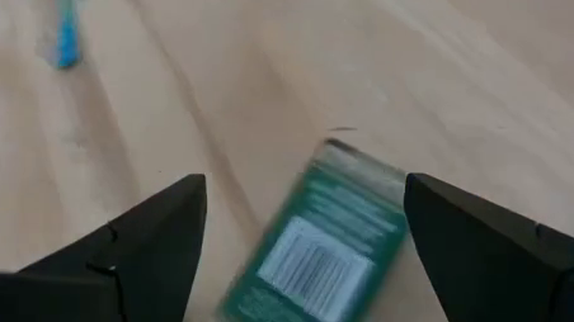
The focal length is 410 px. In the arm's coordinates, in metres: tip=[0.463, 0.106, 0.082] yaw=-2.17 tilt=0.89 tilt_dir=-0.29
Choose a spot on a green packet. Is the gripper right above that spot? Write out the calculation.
Green packet: at (301, 294)
Where the gripper would land: (331, 216)
Error right in the picture: about -0.011 m
Error up in the picture: about -0.025 m
Picture right, in the arm's axes = (cos(yaw), sin(yaw)) = (cos(-2.17), sin(-2.17)) = (-0.564, -0.826)
Picture up, in the arm's axes = (-sin(yaw), cos(yaw)) = (0.826, -0.564)
Move = error right * picture right + error up * picture up = -0.011 * (-0.564, -0.826) + (-0.025) * (0.826, -0.564) = (-0.014, 0.023) m
New position = tip + move = (0.463, 0.106) + (-0.014, 0.023) = (0.449, 0.129) m
Length of the move = sqrt((-0.014)^2 + 0.023^2) = 0.027 m
Lined up (within 0.02 m)? 0.027 >= 0.02, so no
